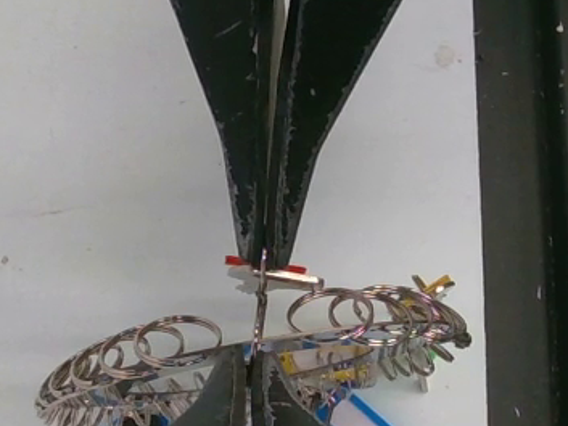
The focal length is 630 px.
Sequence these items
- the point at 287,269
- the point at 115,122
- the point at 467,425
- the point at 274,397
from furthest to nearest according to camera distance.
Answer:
the point at 115,122
the point at 467,425
the point at 287,269
the point at 274,397

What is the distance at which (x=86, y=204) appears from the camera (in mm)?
335

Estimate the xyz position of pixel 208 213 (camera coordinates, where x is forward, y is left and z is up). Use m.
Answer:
(0.329, 0.040, 0.000)

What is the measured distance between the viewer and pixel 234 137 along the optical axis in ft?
0.404

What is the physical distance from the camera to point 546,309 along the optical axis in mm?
308

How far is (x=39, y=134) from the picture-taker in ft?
1.141

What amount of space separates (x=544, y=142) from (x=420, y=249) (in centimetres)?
8.6

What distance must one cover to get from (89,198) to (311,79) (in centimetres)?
24.8

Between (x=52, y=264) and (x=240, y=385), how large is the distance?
0.792ft

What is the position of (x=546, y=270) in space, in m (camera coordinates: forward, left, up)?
(0.314, -0.129, -0.029)

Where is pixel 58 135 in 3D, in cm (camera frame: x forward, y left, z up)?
(34.7, 12.4, 4.2)

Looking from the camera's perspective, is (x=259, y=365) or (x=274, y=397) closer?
(x=274, y=397)

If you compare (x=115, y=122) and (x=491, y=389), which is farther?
(x=115, y=122)

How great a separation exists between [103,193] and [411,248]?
163mm

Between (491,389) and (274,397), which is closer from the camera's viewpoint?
(274,397)

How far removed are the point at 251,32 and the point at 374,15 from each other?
20 mm

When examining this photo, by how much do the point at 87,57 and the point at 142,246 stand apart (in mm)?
115

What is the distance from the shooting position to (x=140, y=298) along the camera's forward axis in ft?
1.045

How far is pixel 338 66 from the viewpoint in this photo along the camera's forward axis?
110mm

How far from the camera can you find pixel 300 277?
0.159 metres

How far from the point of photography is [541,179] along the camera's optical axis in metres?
0.327

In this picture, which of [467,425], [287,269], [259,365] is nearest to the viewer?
[259,365]

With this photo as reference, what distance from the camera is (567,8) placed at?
0.346 meters
